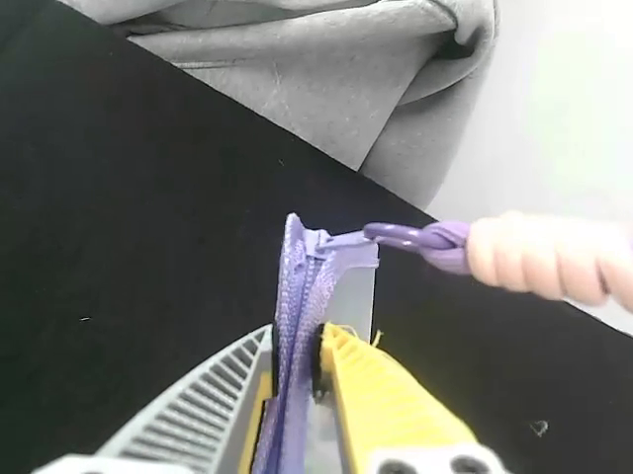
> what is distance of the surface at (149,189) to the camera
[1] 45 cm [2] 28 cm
[2] 28 cm
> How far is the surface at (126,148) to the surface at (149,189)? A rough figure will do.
3 cm.
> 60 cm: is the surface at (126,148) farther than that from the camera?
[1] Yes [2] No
[2] No
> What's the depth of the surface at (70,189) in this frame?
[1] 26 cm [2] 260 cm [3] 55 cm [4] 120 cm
[1] 26 cm
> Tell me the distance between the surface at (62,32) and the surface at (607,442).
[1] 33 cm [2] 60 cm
[2] 60 cm
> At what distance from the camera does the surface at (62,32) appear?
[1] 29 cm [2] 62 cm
[1] 29 cm
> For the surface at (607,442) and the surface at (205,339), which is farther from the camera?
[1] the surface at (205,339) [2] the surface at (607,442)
[2] the surface at (607,442)
